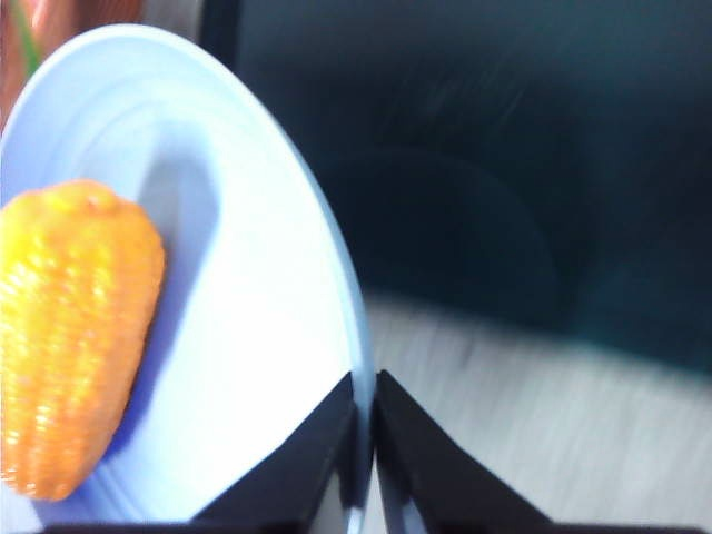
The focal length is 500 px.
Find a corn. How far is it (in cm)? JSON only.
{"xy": [82, 258], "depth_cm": 15.4}
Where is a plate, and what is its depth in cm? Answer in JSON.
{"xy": [129, 108], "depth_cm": 16.7}
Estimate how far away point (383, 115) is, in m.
0.206
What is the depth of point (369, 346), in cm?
11.4
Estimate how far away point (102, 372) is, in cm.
17.3
